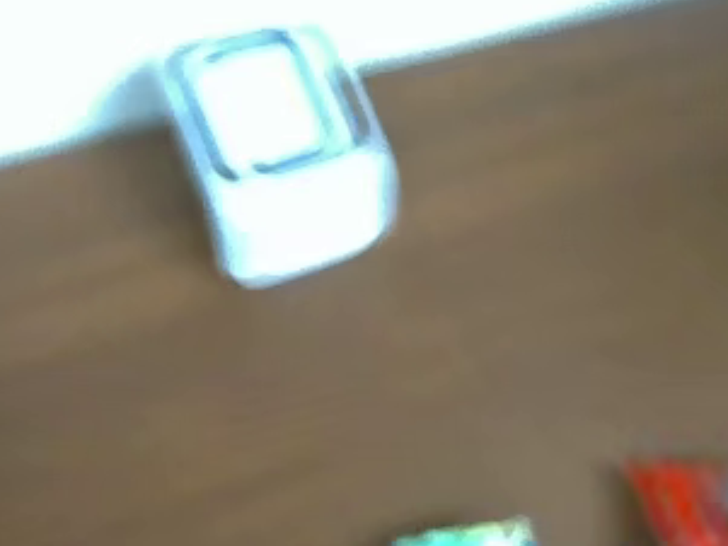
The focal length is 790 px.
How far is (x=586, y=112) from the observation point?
1.832 feet

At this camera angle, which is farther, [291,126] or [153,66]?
[153,66]

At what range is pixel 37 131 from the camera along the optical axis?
52.5 cm

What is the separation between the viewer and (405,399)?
0.436 meters

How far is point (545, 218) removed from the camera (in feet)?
1.666

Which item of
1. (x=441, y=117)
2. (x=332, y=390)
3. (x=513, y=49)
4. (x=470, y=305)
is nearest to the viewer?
(x=332, y=390)

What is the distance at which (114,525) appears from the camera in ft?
1.287

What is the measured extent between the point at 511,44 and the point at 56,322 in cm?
37.4

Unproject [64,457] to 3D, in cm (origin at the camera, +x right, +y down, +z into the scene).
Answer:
(-15.9, 9.8, 41.0)

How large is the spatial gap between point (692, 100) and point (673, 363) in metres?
0.216

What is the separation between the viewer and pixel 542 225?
1.654ft

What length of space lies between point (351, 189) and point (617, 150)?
0.677ft

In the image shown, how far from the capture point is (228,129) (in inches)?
17.64

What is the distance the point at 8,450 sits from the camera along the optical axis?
41.1 centimetres

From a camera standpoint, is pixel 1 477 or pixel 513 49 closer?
pixel 1 477

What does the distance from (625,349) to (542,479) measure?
0.098m

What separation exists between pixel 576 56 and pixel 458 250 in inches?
7.83

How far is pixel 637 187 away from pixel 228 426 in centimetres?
30.8

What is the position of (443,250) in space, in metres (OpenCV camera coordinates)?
(0.050, -0.014, 0.492)

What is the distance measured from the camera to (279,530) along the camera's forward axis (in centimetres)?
39.5

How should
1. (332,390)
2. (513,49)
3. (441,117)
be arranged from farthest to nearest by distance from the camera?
(513,49) → (441,117) → (332,390)

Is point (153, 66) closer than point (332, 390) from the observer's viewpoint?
No

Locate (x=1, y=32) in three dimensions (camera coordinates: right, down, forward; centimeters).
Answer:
(-20.8, -13.8, 45.6)
